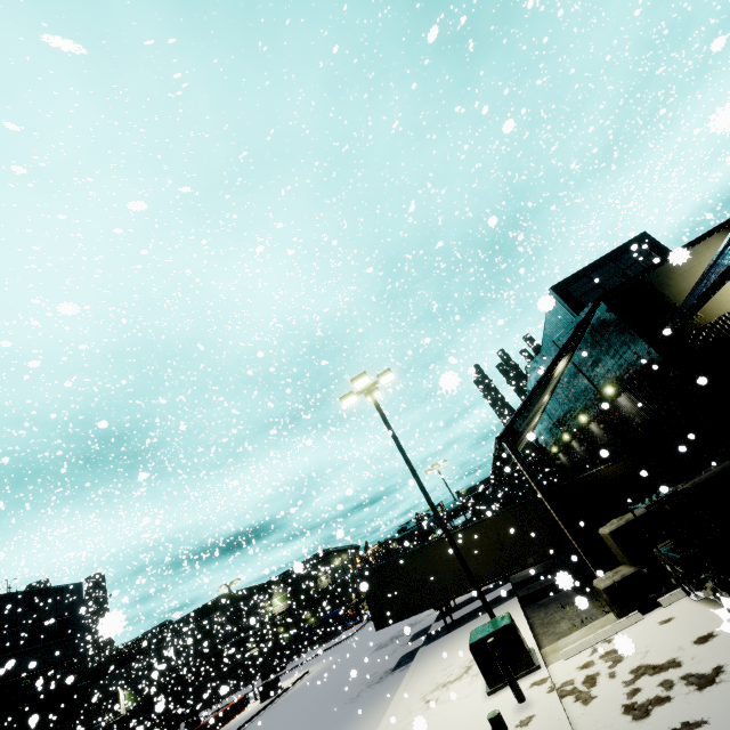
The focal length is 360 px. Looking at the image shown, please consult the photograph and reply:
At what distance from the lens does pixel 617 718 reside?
6102 mm

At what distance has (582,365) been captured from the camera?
17734 millimetres

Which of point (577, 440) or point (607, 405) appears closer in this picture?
point (607, 405)

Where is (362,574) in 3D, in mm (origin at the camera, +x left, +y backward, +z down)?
(154, -19766, 11334)

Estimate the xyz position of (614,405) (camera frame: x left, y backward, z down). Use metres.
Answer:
(-11.64, -17.05, 1.89)

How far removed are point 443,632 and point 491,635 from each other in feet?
36.8

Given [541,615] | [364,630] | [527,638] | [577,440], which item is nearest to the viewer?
[527,638]

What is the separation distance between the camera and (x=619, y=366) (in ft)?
48.8

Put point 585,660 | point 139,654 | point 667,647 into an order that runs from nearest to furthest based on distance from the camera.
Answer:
point 667,647 < point 585,660 < point 139,654

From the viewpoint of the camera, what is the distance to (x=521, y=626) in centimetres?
1274

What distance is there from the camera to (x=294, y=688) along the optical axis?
2986 centimetres

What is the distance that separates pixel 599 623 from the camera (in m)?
10.3

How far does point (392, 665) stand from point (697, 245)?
23.3 m

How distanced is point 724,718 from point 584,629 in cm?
633

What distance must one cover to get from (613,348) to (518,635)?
36.2 feet

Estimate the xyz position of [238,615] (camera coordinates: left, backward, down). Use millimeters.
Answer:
(24884, -72062, 49430)

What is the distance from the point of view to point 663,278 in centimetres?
1316

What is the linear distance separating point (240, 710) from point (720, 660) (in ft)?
125

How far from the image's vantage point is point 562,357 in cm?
1320

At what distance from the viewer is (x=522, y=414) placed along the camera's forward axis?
13188mm

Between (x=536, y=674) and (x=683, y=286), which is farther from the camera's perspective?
(x=683, y=286)

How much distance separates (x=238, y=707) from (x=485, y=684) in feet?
106

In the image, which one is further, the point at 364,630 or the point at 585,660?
the point at 364,630
